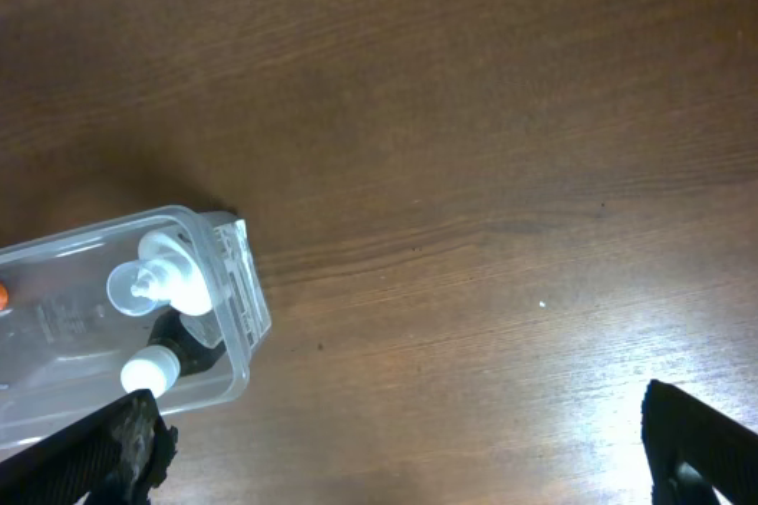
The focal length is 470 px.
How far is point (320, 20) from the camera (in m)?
0.358
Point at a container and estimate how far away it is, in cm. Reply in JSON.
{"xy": [25, 369], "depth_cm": 42.6}
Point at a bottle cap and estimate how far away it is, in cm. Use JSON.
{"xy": [150, 373], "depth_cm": 28.8}
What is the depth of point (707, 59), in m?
0.341
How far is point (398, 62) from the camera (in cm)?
35.9
